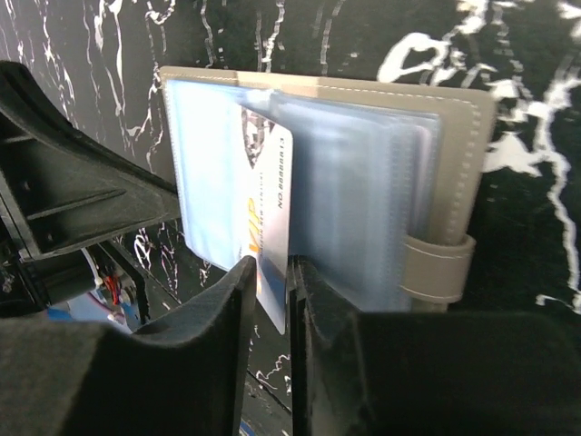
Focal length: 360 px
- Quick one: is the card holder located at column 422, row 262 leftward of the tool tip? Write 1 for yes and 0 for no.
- 0
